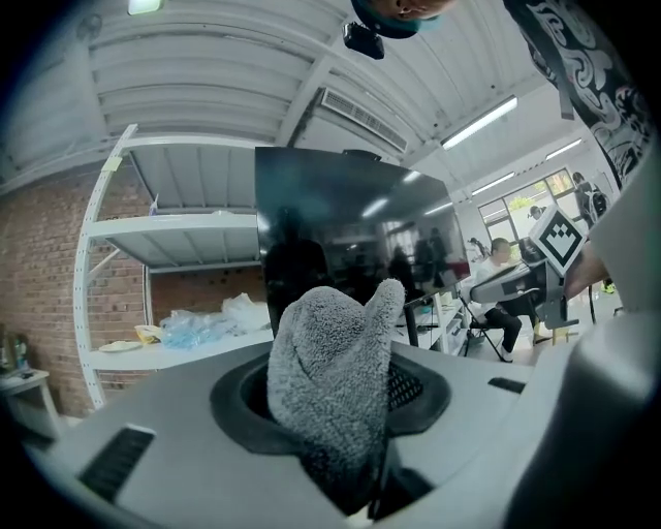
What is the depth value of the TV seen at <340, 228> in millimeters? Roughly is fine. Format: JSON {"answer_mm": 543}
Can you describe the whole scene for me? A fuzzy grey cloth-like item is held up close to the camera, with a large black screen and a white metal shelf behind it. The room has a brick wall, a white ceiling with strip lights, and a person seated in the background. Someone in a black and white patterned top leans in at the upper right, near a device bearing a black and white square marker.
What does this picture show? It shows a wide-angle view of a workspace where a fuzzy grey cloth-like item is held in front of a large black screen and a white shelf.
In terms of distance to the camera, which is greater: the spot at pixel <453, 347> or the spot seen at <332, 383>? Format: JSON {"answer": "spot at pixel <453, 347>"}
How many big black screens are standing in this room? There is one big black screen.
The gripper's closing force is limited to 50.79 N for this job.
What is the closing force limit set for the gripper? 50.79 N
